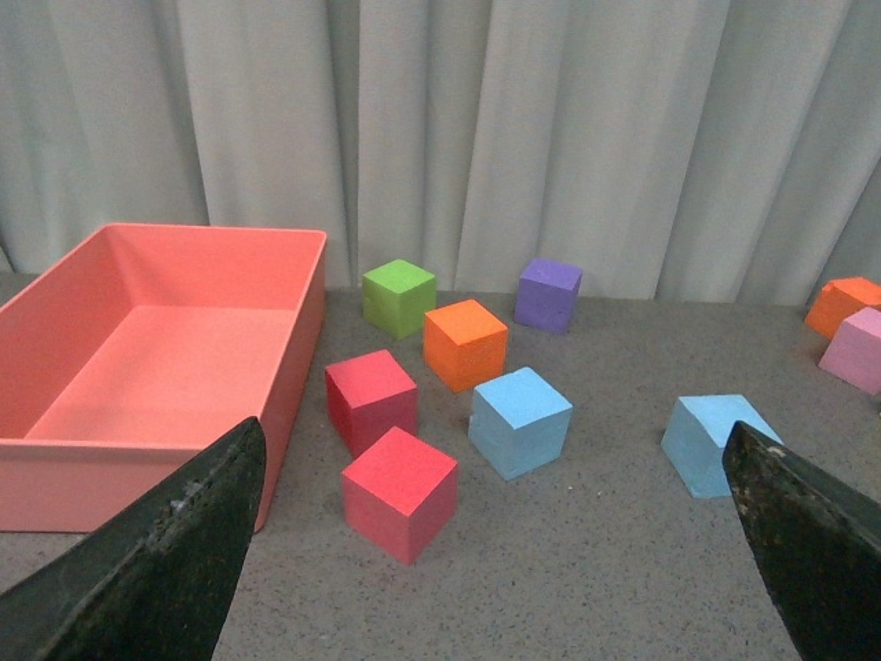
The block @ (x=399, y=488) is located 11 in from the end effector's fingertips.
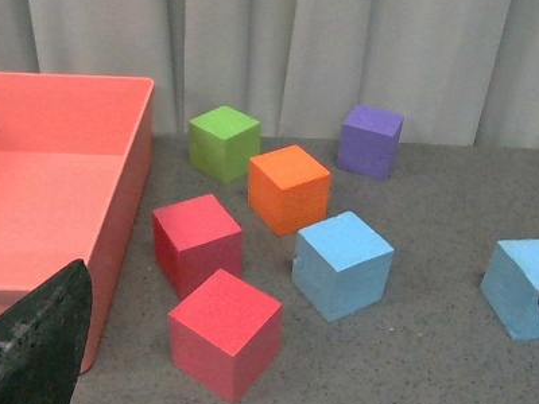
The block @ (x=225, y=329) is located 11 in from the end effector's fingertips.
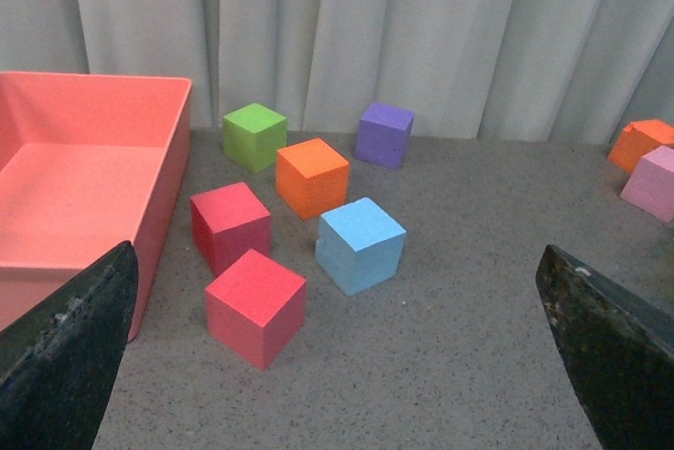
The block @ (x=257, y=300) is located 11 in from the end effector's fingertips.
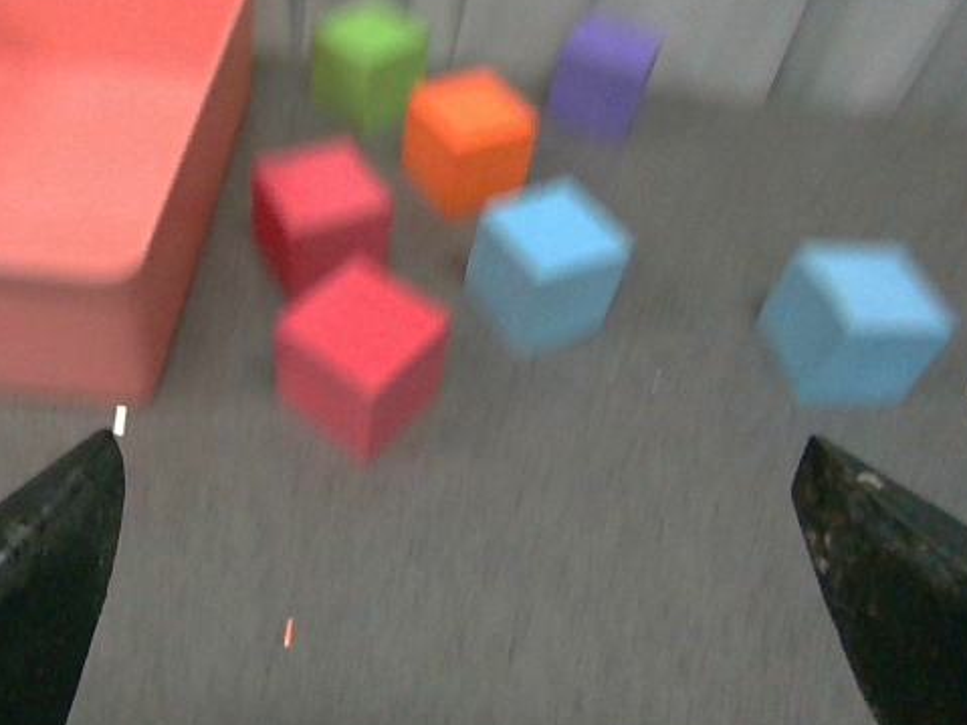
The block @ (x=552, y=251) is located 13 in from the end effector's fingertips.
